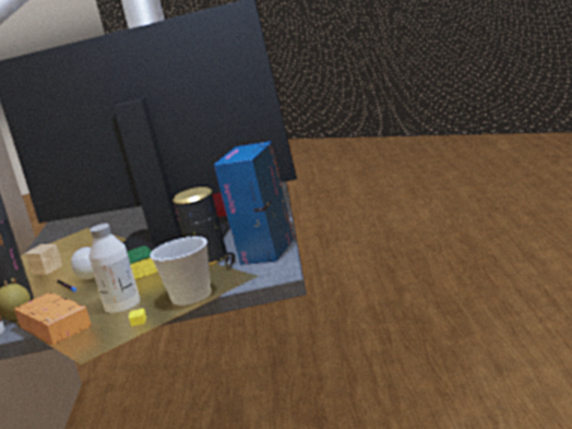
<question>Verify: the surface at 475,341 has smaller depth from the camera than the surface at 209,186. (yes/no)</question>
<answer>no</answer>
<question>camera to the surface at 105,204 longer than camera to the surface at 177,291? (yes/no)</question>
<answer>yes</answer>
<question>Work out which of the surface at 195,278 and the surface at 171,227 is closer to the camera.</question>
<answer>the surface at 195,278</answer>
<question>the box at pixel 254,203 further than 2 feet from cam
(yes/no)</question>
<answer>yes</answer>
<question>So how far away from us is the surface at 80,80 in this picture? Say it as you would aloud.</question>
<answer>five feet</answer>
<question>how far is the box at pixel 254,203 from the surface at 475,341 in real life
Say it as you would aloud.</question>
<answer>five feet</answer>
